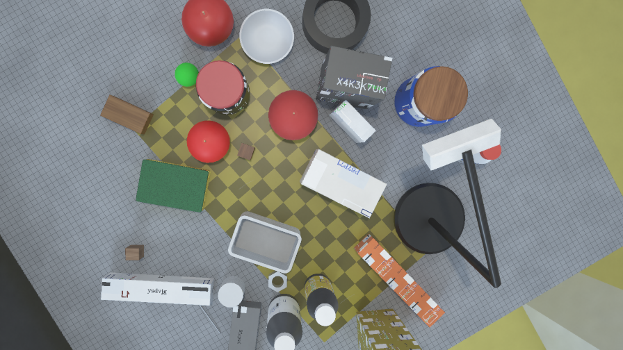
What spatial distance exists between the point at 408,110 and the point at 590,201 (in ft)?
1.325

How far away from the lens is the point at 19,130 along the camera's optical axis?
2.774ft

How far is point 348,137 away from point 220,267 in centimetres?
32.3

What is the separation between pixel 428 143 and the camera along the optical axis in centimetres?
59.1

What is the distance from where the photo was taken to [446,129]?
890mm

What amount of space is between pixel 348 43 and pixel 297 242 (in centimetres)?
34.1

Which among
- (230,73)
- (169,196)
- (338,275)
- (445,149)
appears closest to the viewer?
(445,149)

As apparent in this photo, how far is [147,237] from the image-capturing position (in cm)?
86.7

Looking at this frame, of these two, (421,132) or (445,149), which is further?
(421,132)

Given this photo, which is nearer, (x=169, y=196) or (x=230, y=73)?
(x=230, y=73)

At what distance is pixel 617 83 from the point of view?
1849mm

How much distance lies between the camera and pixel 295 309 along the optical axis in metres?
0.821

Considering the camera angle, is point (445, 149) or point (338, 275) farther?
point (338, 275)

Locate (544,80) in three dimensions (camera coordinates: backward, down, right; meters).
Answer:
(-0.897, -0.170, 0.421)

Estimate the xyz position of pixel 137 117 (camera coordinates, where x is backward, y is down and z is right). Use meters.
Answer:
(-0.831, -0.097, -0.291)

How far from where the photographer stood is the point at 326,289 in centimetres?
79.0

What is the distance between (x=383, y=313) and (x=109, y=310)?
0.480 m

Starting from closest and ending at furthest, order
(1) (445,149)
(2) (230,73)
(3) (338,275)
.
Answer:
(1) (445,149) < (2) (230,73) < (3) (338,275)

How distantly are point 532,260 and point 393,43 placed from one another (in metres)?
0.470

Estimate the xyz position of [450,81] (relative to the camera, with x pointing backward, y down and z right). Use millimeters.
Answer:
(-753, -142, 211)

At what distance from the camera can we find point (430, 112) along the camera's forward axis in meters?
0.753

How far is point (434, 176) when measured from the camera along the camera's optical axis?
893mm

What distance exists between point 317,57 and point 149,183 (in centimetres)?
36.0
